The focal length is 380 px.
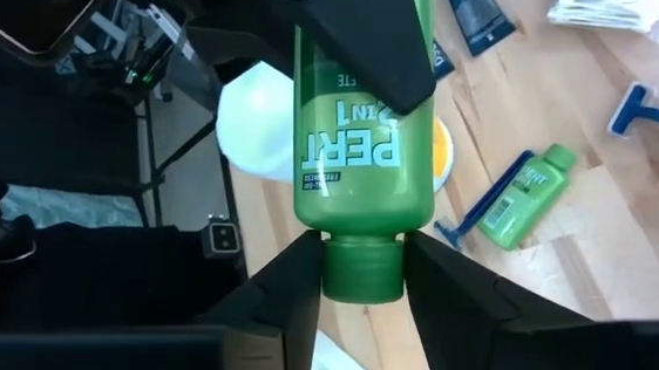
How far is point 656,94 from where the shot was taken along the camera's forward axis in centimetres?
29.3

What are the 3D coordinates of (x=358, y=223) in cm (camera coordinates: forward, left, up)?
(9.6, -0.7, -0.9)

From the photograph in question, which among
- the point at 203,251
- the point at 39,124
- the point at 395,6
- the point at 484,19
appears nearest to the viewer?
the point at 395,6

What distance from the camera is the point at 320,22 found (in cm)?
8.5

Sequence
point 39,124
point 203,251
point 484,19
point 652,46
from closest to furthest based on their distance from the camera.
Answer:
1. point 652,46
2. point 484,19
3. point 203,251
4. point 39,124

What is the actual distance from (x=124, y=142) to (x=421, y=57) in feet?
9.44

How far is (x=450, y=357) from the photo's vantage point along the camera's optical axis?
0.250 ft

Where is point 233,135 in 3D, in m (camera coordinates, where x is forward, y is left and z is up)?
(0.275, 0.068, 0.036)

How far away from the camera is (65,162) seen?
86.62 inches

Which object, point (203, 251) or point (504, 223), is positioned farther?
point (203, 251)

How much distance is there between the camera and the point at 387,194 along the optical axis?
3.72 inches

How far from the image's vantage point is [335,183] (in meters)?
0.10

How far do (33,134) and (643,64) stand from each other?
264.7 centimetres

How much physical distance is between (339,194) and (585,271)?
0.990 feet

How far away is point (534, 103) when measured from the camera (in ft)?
1.15

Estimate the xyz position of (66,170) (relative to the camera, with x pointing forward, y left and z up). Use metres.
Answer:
(2.185, 1.507, 0.084)

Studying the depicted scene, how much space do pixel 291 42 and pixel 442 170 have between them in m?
0.28

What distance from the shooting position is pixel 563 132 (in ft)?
1.08

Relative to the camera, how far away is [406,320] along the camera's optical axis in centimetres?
39.8

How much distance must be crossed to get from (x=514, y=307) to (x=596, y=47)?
35.6 cm

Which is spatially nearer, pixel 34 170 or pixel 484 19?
pixel 484 19

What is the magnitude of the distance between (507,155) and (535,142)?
2.6 cm

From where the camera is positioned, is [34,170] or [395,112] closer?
[395,112]
